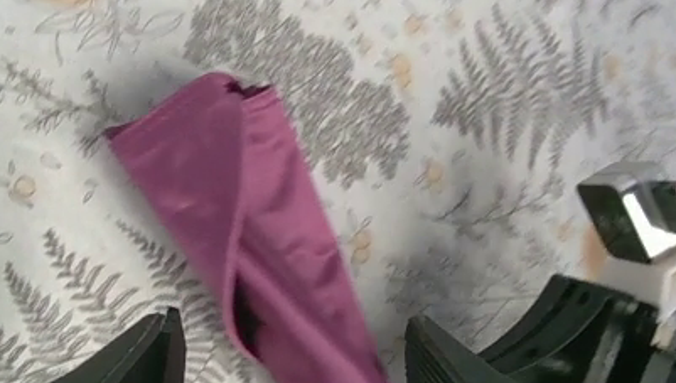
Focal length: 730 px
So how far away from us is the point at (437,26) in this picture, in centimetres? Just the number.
40.7
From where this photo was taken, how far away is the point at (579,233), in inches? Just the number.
18.3
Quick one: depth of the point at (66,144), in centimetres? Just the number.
28.3
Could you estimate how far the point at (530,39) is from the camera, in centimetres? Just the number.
45.1
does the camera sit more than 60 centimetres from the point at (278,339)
No
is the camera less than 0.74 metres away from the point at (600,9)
Yes
